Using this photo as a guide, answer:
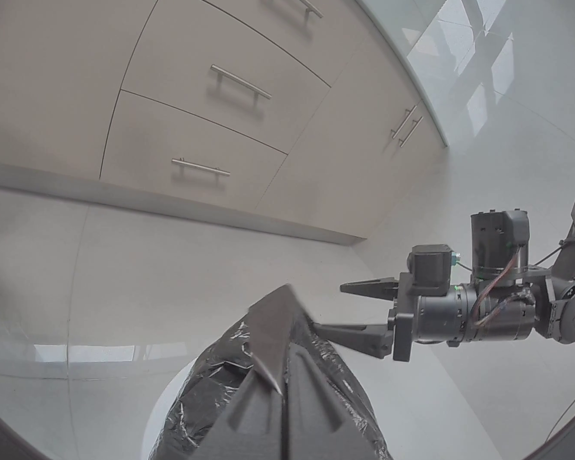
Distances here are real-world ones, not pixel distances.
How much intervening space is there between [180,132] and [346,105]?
459 mm

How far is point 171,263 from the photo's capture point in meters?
0.527

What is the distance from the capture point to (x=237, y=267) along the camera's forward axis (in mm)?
655

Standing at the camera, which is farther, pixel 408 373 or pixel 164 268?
pixel 408 373

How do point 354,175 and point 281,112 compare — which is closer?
point 281,112

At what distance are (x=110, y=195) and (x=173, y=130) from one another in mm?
273

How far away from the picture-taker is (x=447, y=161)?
0.954m

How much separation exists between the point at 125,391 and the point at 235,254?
0.486 metres

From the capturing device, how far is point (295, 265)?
842 mm

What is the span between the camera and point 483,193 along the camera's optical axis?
0.820 m

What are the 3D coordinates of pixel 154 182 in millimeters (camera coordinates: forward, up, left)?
(502, 121, 333)

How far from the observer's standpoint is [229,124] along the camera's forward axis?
0.494 m

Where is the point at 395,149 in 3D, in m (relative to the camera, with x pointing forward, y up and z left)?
(0.826, 0.324, -0.438)

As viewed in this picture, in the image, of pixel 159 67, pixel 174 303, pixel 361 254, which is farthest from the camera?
pixel 361 254

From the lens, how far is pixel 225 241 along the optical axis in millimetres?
720

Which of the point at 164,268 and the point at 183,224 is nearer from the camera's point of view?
the point at 164,268

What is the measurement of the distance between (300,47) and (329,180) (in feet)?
1.471

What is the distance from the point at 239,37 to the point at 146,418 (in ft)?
2.350

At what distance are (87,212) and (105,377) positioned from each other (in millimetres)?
428

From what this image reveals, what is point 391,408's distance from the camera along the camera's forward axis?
0.519m

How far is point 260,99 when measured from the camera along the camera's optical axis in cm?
48.4

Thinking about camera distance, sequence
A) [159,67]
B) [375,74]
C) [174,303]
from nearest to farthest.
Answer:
[159,67] → [174,303] → [375,74]

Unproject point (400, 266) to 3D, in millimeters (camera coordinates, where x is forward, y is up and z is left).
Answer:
(1094, -191, -595)
